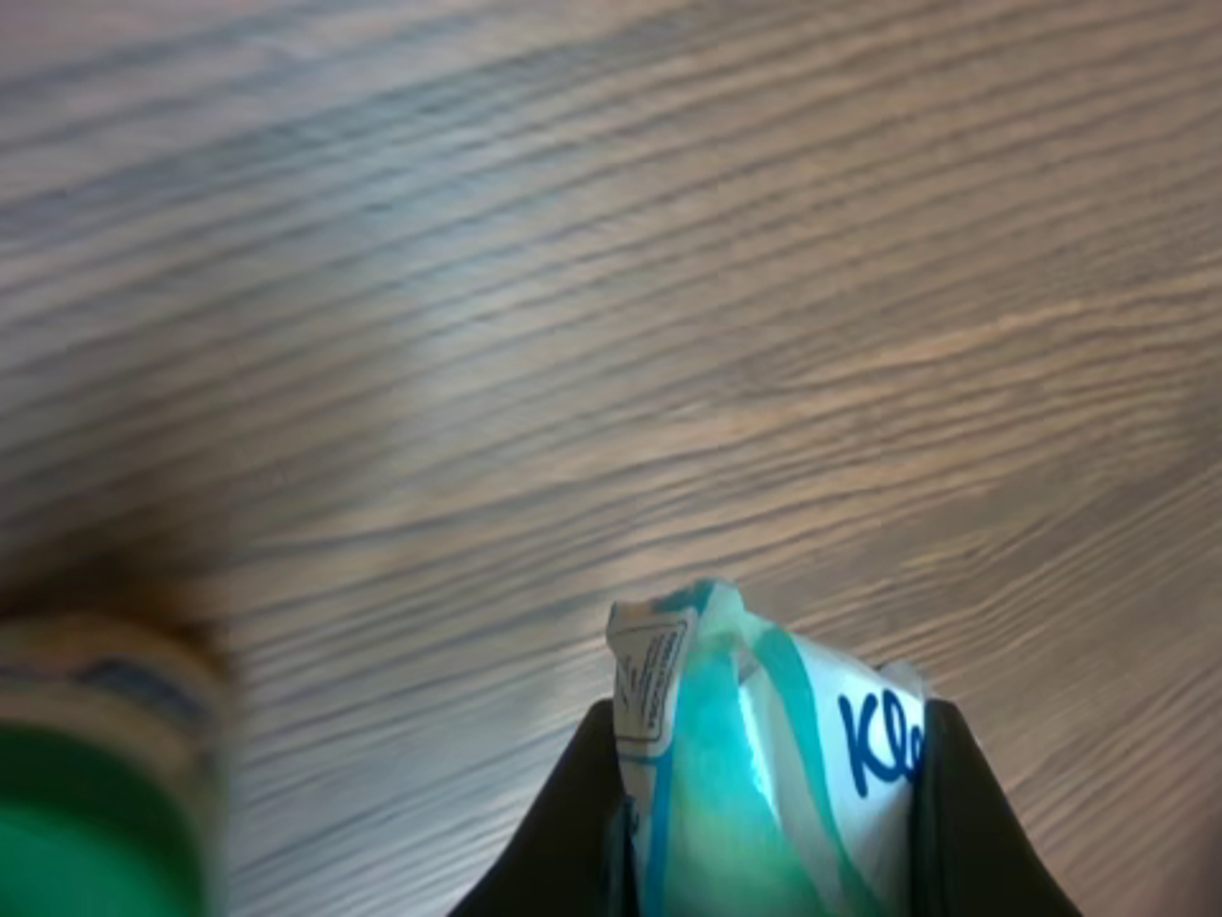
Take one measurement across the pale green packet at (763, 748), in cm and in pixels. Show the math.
True span: about 2.9 cm
Endpoints: (617, 748), (920, 748)
Span in the image = 920 - 617 = 303 px
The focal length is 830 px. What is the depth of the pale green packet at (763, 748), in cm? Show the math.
Distance from the camera = focal length * true span / span in the image = 830 * 2.9 / 303 = 7.9 cm
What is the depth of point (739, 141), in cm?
22.6
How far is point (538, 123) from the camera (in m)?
0.20
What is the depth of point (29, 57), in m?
0.16
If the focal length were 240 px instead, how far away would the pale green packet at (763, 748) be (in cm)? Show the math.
Distance from the camera = focal length * true span / span in the image = 240 * 2.9 / 303 = 2.3 cm
